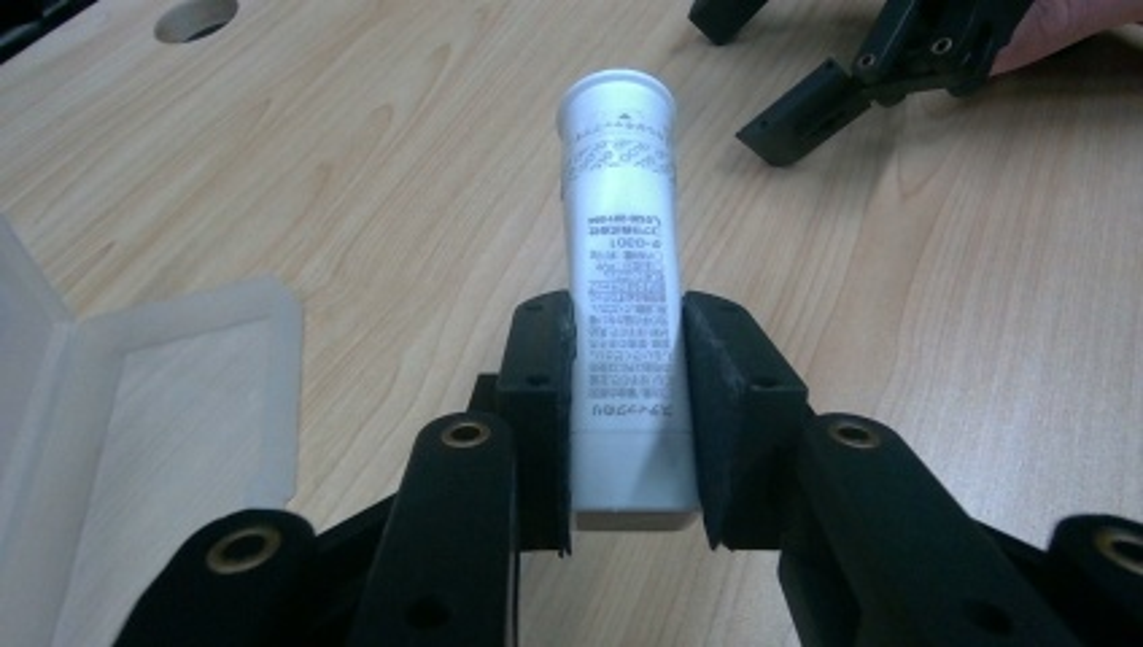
> What depth would a depth sensor at the camera report for the white tube at <624, 270>? I need it in cm. Digits only.
10.2
> How wide does the hand have to open to take the white tube at <624, 270>? I need it in cm. Digits only.
1.9
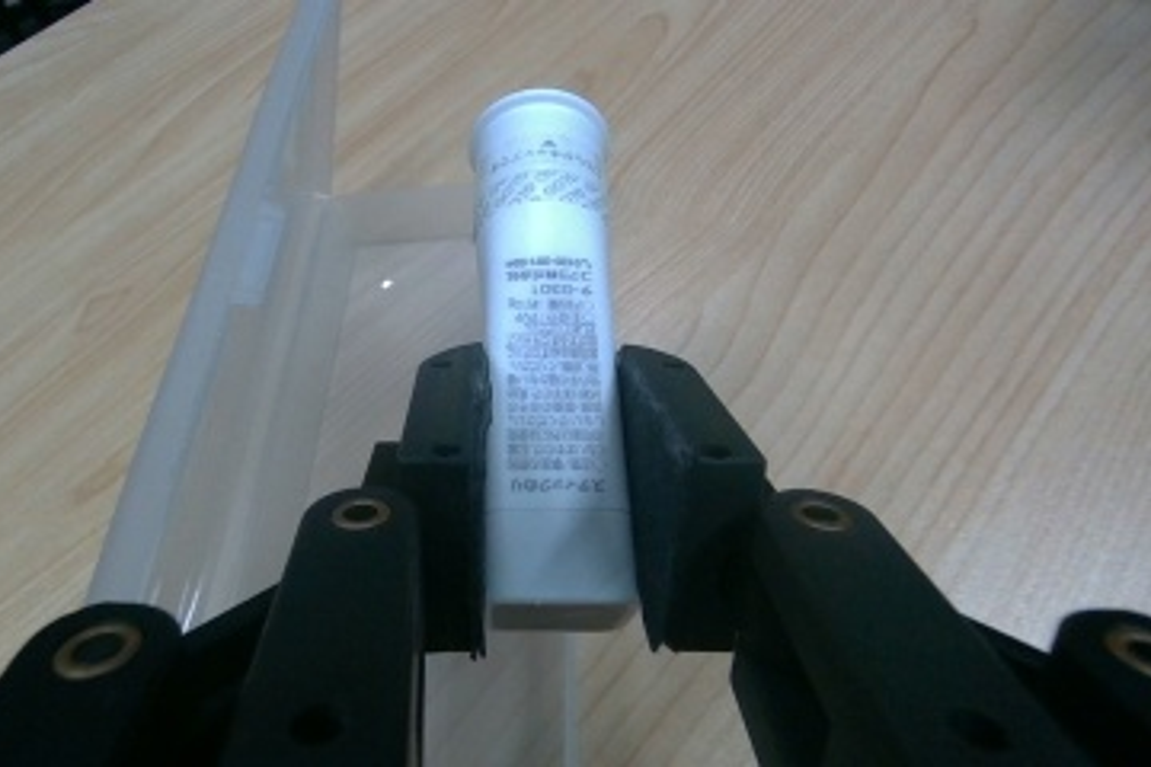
> What depth would a depth sensor at the camera report for the white tube at <554, 369>? I need it in cm. Digits only.
9.9
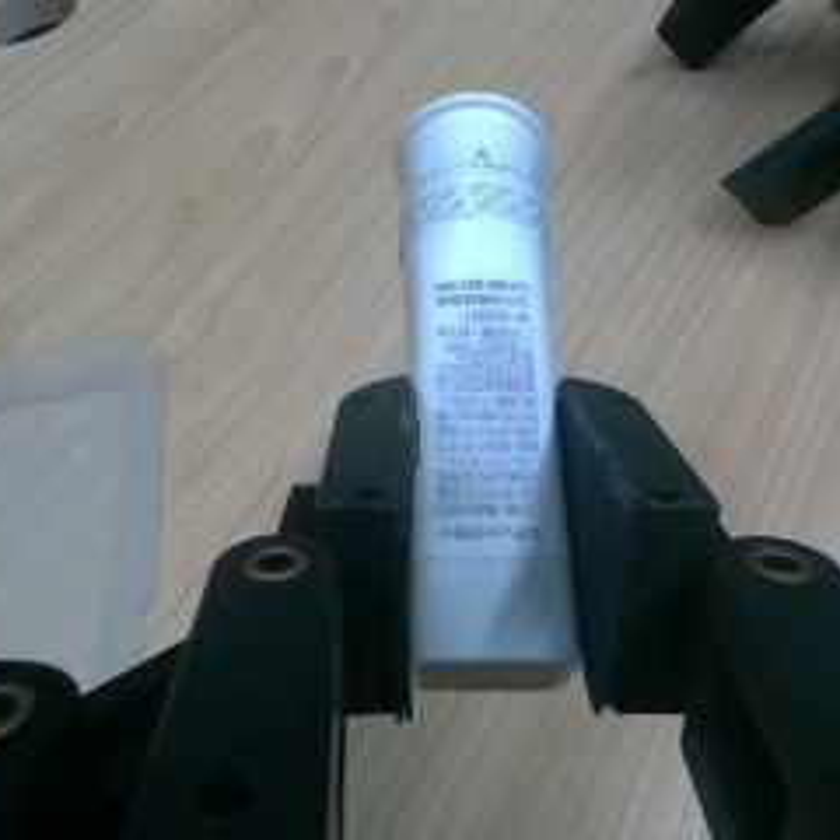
> What depth would a depth sensor at the camera report for the white tube at <477, 351>? I need it in cm. Digits only.
10.3
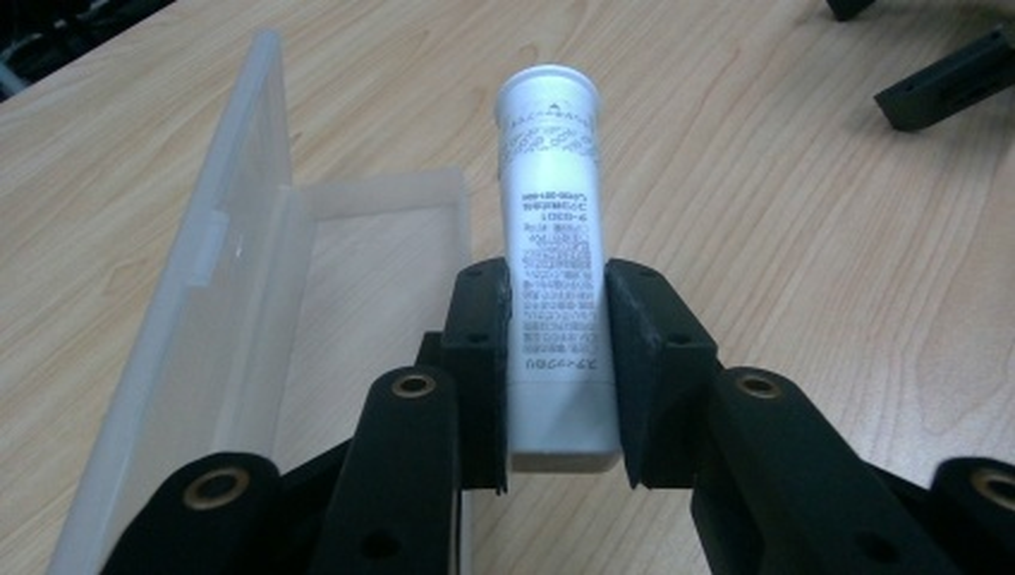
> What depth would a depth sensor at the camera report for the white printed tube at <551, 257>? I need it in cm. Digits only.
10.1
